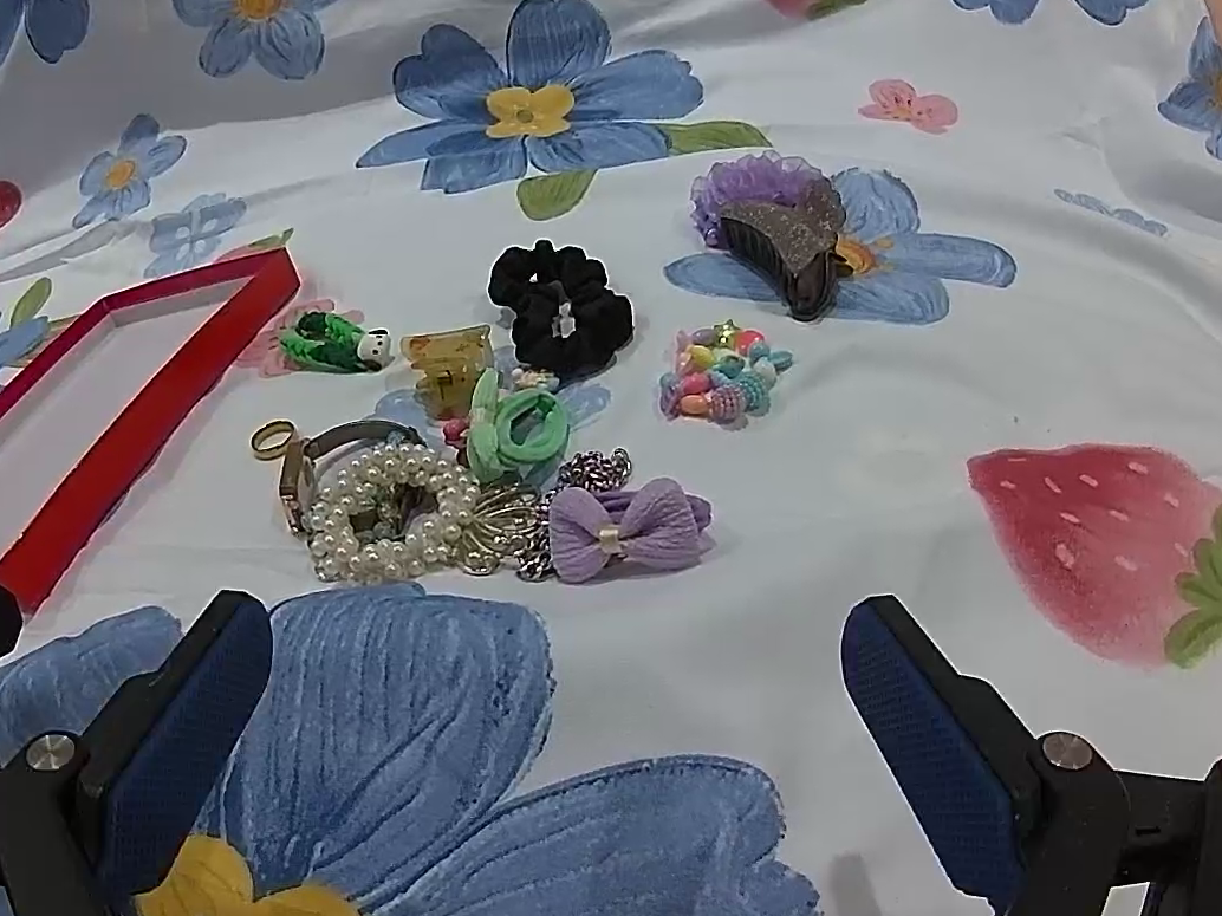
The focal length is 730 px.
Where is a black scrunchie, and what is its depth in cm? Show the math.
Pixel: (572, 325)
Opposite edges: (512, 329), (607, 285)
Size in pixels = sqrt((607 - 512)**2 + (329 - 285)**2) = 105 px
Actual size ~ 5.0 cm
Distance = focal length * actual size / size in pixels = 730 * 5.0 / 105 = 34.8 cm
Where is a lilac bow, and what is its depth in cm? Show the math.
Pixel: (651, 523)
Opposite edges: (551, 537), (709, 522)
Size in pixels = sqrt((709 - 551)**2 + (537 - 522)**2) = 159 px
Actual size ~ 5.0 cm
Distance = focal length * actual size / size in pixels = 730 * 5.0 / 159 = 23.0 cm
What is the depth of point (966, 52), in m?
0.488
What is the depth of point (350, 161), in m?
0.593
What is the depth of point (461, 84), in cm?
61.8
